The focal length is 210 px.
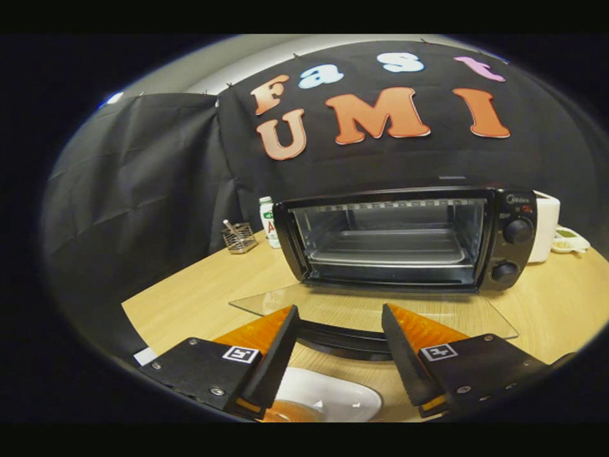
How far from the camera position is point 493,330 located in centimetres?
13.6

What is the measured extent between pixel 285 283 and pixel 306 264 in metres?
0.113

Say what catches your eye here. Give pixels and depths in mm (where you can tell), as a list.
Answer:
- bottle (269, 222)
- table (564, 298)
- small dish (570, 241)
- white dish (326, 397)
- white appliance (546, 225)
- tray (389, 251): 296 mm

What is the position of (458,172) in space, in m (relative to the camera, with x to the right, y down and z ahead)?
(0.536, -0.241, 0.568)

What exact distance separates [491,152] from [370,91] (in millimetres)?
525

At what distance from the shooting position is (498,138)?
41.5cm

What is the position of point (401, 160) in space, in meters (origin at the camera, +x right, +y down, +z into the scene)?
(0.348, -0.296, 0.674)

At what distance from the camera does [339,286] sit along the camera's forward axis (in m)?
0.294

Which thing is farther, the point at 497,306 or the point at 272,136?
the point at 272,136

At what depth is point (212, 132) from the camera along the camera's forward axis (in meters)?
1.025

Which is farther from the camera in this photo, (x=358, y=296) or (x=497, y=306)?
(x=358, y=296)

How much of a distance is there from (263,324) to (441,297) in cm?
25.5

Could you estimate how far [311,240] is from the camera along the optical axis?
0.325 meters

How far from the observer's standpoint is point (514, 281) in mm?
152

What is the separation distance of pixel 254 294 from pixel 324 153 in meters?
0.702

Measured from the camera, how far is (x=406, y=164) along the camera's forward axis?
0.667 metres

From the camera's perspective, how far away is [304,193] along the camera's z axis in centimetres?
96.5
